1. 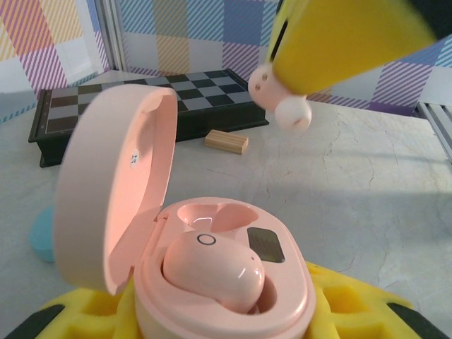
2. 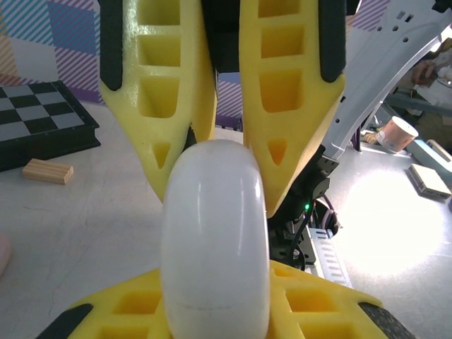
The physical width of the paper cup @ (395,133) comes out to 0.08 meters.
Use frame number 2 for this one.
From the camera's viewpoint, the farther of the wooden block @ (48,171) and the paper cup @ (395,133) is the paper cup.
